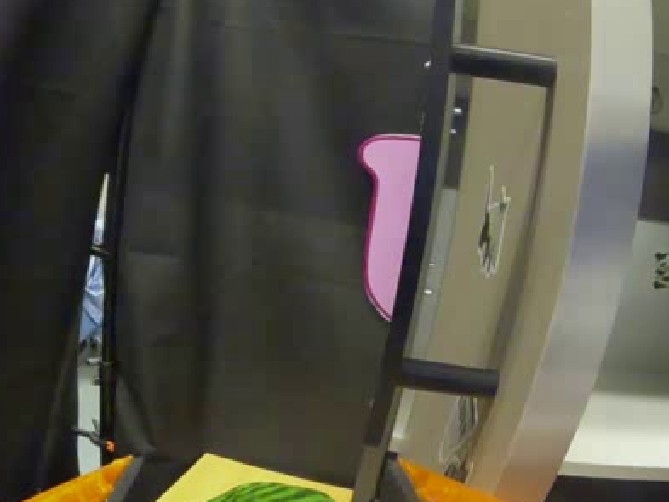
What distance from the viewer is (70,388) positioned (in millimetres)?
657

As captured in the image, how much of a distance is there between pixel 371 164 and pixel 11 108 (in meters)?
0.43

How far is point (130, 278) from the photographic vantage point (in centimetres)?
68.0

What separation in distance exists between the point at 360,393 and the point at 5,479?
0.49 metres

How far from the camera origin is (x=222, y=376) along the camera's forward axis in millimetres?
786

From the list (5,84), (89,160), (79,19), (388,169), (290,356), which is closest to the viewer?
(5,84)

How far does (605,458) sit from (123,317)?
599 mm

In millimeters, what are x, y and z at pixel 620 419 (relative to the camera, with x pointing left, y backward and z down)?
(-267, -432, 176)

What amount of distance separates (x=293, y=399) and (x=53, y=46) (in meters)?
0.61

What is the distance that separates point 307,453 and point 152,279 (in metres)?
0.37

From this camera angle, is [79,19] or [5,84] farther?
[79,19]

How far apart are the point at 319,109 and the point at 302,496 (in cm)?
54.7

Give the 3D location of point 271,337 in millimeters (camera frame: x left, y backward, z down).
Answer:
(87, -754, 139)

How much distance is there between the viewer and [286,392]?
2.495 ft

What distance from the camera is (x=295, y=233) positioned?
72.2 cm

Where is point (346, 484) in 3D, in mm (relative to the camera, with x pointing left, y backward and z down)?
(-25, -758, 401)

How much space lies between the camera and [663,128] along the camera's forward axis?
554 millimetres

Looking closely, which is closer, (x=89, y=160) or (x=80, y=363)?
(x=89, y=160)

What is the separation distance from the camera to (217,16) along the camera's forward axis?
0.69 meters

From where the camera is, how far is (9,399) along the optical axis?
0.51 metres

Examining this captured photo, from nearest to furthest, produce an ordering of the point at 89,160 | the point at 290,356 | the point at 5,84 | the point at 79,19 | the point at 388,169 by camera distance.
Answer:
the point at 5,84
the point at 79,19
the point at 89,160
the point at 388,169
the point at 290,356

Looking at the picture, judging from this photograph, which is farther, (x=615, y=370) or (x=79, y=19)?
(x=615, y=370)

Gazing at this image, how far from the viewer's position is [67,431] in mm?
675
